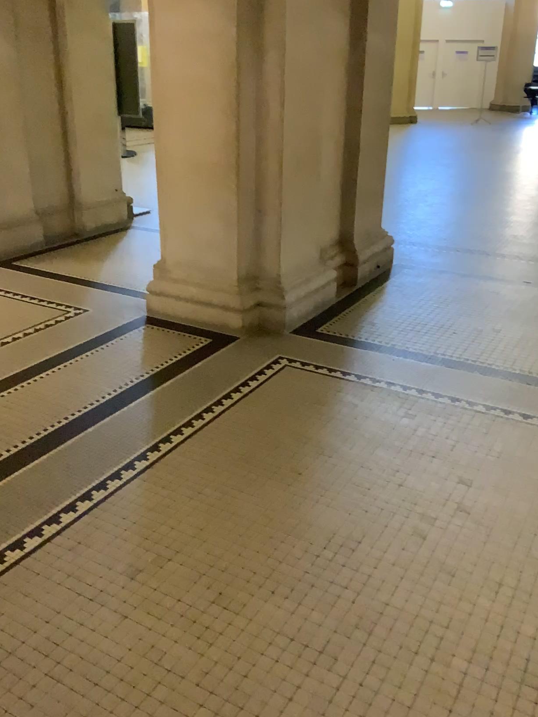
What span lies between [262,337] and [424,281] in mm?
1533

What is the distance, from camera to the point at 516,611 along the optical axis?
6.83 ft

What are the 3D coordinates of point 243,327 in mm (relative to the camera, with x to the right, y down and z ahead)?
(-153, -182, 4080)

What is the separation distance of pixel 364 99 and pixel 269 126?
0.97m

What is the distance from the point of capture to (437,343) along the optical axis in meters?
3.97

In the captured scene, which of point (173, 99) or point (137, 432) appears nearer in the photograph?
point (137, 432)

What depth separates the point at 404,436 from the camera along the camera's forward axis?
9.88ft

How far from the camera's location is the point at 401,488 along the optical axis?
265 cm

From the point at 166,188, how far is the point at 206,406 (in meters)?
1.56

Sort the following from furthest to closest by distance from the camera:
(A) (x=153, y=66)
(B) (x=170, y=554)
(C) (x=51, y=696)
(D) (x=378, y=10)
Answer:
(D) (x=378, y=10) → (A) (x=153, y=66) → (B) (x=170, y=554) → (C) (x=51, y=696)

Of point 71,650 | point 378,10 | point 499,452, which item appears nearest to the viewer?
point 71,650

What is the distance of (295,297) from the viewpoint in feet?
14.1

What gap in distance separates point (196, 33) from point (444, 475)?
2.59 meters

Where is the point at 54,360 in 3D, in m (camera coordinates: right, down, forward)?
(-1.13, 0.01, 3.66)

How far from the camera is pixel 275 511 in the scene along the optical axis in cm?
251

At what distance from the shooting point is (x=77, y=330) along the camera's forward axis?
4056 millimetres

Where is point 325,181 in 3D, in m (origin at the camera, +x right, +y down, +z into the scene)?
(0.35, -1.09, 4.32)

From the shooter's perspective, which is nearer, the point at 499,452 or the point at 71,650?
the point at 71,650

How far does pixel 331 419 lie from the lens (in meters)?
3.14

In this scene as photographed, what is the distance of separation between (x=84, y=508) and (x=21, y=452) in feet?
1.63

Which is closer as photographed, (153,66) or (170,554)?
(170,554)

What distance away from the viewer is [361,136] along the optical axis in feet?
14.7

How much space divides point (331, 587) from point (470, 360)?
6.42 feet
